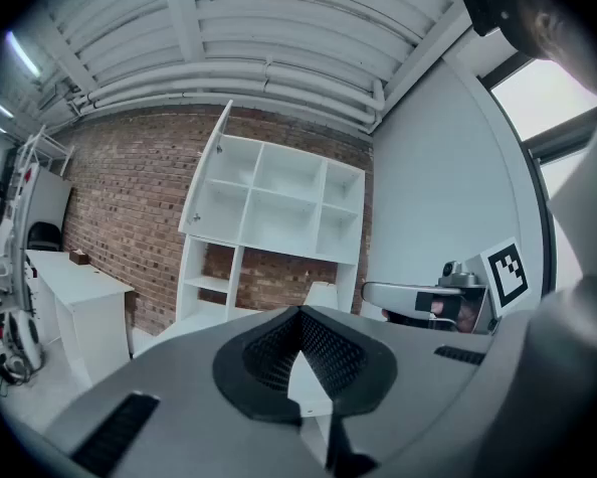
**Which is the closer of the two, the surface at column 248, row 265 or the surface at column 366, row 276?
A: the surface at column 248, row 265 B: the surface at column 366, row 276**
A

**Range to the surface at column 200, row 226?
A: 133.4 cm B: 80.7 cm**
B

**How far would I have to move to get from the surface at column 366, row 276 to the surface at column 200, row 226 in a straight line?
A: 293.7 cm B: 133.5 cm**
B

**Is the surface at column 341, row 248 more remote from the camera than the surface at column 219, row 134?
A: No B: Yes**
B

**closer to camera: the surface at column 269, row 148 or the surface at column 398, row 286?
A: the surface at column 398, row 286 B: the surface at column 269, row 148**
A

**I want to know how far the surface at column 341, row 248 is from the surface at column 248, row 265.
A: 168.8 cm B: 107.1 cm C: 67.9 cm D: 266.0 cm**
C

